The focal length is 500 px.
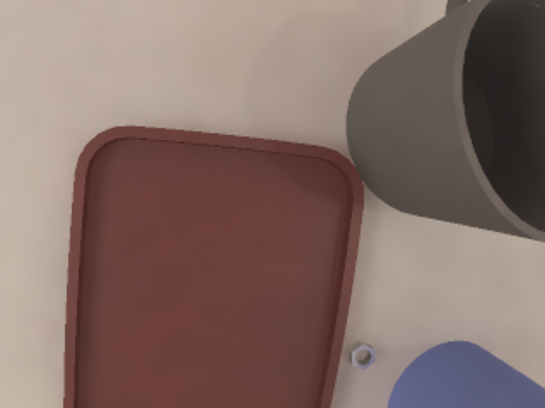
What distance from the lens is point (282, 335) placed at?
248 mm

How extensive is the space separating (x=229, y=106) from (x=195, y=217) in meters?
0.057

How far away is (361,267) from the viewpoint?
255 millimetres

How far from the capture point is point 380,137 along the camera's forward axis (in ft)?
0.668

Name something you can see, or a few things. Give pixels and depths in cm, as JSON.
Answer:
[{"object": "tray", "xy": [205, 306], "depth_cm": 24.1}, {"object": "nut", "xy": [356, 350], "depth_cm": 25.0}]

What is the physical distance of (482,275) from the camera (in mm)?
266

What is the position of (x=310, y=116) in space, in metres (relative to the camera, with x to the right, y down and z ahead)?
(0.019, -0.044, 0.247)

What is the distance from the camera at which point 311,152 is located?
235 millimetres

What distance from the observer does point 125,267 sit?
23.5 cm

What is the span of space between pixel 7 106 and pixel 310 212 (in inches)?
6.44

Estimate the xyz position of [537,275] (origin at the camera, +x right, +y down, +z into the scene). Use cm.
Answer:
(16.3, 3.9, 27.2)

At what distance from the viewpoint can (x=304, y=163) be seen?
24.5cm

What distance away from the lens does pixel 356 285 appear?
255 mm
